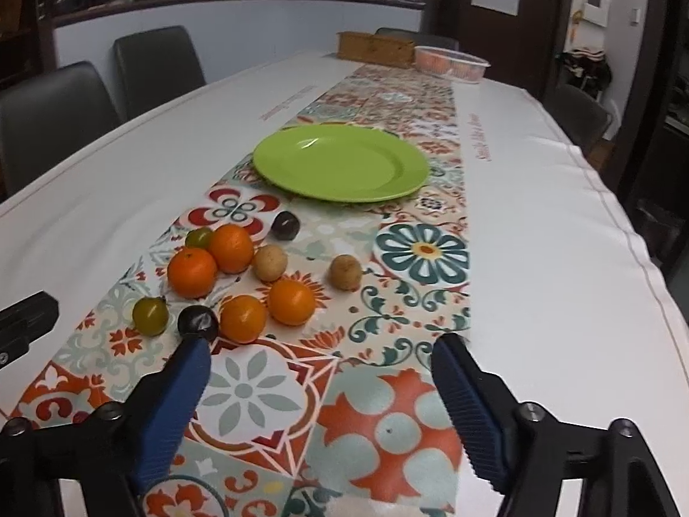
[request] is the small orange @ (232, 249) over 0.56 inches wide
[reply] Yes.
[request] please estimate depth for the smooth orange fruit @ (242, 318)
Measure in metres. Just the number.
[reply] 0.231
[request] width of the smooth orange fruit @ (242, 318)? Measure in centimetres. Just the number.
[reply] 3.2
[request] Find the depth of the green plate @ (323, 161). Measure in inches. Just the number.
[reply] 18.1
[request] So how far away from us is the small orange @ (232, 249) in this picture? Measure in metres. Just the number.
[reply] 0.278
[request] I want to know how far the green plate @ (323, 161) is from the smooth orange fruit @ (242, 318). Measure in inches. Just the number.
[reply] 11.0
